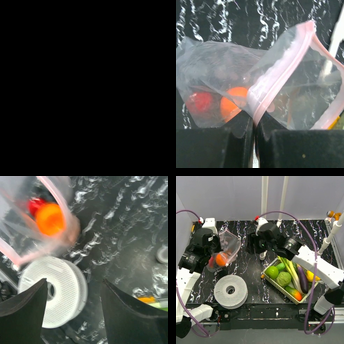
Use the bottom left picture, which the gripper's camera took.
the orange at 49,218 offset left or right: 6 cm left
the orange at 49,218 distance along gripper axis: 23 cm
